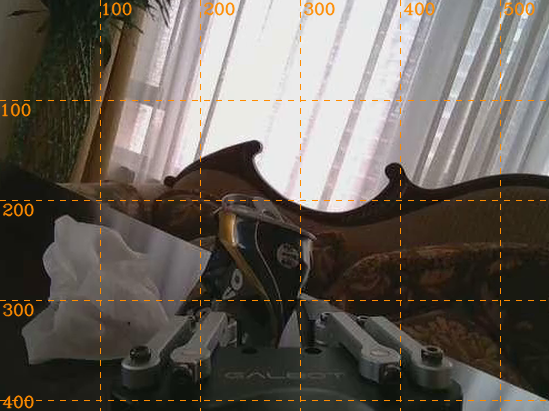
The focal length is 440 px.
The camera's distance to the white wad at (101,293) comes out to 0.24 metres.
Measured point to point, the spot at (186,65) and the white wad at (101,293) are 2.45 metres apart.
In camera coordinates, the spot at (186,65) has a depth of 2.49 metres.
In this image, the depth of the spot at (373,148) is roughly 2.19 metres.
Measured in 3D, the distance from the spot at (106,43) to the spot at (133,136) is 0.75 metres.
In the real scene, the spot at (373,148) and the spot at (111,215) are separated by 1.86 metres, point to point.
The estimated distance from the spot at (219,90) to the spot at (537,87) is 1.54 metres.
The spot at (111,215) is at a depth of 0.48 metres.
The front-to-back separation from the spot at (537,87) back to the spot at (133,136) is 0.66 metres.
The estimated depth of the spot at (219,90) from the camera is 2.42 metres.
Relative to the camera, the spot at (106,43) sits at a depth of 1.97 metres.
